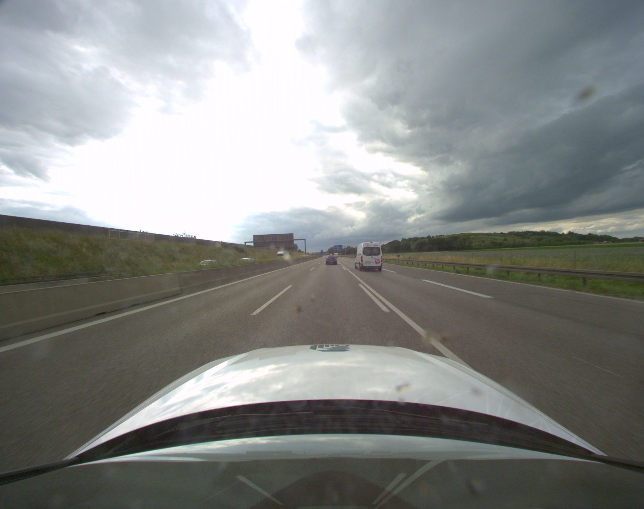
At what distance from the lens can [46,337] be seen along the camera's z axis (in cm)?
480

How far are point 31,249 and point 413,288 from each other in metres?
40.6

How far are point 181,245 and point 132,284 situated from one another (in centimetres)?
6035

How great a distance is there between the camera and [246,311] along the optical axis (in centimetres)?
673

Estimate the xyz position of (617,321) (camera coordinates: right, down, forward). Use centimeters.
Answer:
(611, 142, 507)

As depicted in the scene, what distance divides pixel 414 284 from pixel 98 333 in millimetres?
11292

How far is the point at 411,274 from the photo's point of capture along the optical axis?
17.2 meters

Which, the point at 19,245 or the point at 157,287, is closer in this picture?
the point at 157,287

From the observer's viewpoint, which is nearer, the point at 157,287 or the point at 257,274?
the point at 157,287

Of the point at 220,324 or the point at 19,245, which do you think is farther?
the point at 19,245

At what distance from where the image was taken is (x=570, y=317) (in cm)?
543

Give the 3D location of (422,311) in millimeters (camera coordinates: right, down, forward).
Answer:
(2469, 1491, 6226)

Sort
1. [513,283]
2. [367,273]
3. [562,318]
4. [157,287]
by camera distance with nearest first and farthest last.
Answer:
1. [562,318]
2. [157,287]
3. [513,283]
4. [367,273]

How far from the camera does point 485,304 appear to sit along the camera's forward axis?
279 inches

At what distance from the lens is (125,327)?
5.41 m

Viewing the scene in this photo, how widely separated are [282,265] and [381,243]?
616 inches

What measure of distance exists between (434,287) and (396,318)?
6.11m

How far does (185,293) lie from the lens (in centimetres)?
1034

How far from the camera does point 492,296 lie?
8.19m

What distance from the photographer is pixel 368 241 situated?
68.3ft

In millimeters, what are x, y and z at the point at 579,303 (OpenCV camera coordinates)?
(7119, 1409, 6791)

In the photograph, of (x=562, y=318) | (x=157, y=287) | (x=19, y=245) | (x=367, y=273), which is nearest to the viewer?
(x=562, y=318)

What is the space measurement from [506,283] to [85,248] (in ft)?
157
